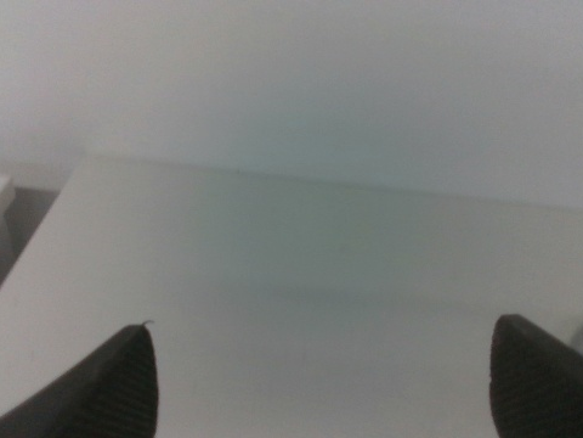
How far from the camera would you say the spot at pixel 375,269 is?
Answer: 0.540 m
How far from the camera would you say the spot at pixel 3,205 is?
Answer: 0.571 m
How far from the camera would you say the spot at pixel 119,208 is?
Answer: 0.572 m
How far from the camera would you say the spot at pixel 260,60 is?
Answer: 0.562 m
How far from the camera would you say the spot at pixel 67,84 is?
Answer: 0.585 m
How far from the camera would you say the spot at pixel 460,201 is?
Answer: 0.654 m
